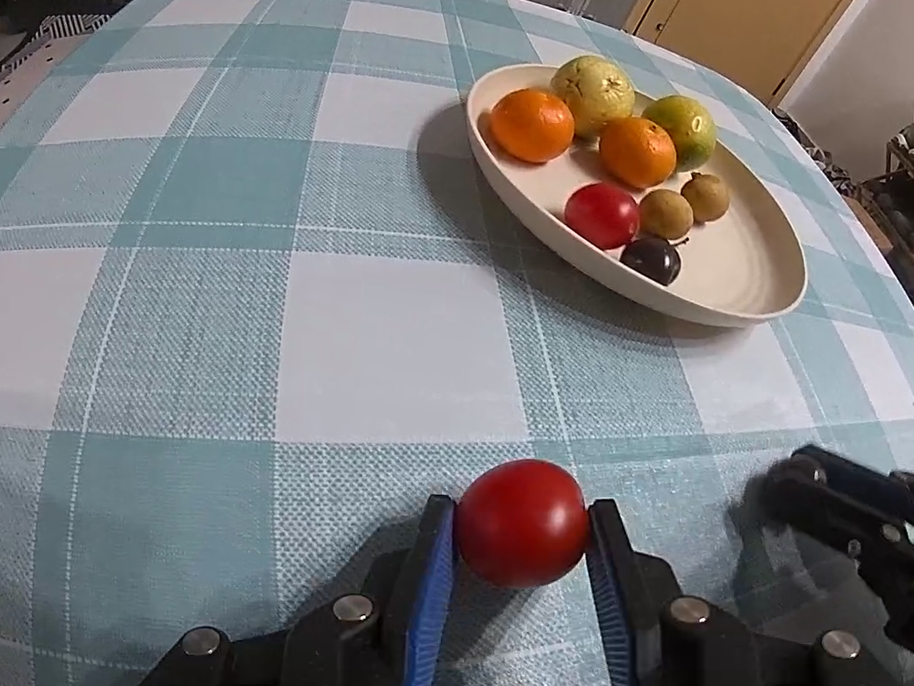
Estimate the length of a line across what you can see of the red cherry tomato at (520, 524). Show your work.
Physical size ≈ 3.0 cm
Edge pixels: (513, 461), (528, 585)
Size in pixels = √((528 − 513)² + (585 − 461)²) = 125 px
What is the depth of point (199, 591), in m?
0.10
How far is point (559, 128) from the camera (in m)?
0.22
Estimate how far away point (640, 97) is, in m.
0.29
